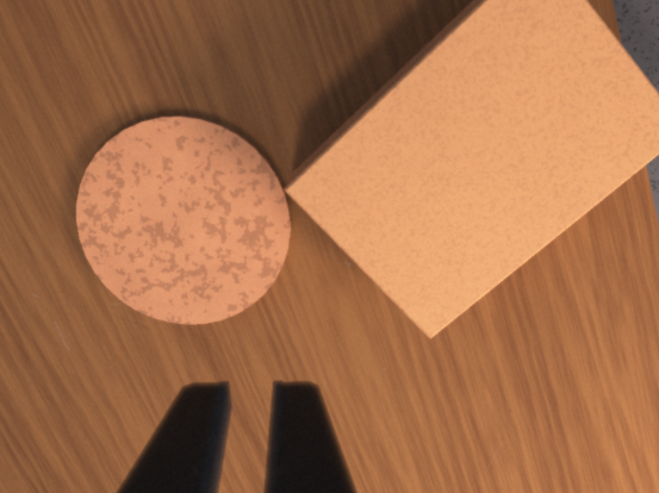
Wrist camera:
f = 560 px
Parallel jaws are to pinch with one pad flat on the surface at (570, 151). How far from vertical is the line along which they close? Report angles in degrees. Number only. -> 0
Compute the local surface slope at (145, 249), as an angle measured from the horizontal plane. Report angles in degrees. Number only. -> 0
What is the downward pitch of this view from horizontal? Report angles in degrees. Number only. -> 73
